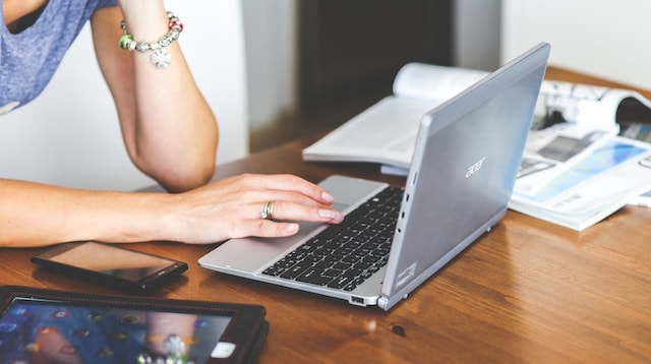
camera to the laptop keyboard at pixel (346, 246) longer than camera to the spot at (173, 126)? No.
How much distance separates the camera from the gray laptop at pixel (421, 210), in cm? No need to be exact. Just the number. 102
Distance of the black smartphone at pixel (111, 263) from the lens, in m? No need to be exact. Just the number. 1.11
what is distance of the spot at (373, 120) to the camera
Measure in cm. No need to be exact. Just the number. 141
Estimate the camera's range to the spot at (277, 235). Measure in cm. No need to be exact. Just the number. 114
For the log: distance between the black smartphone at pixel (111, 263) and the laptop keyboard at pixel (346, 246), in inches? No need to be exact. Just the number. 7
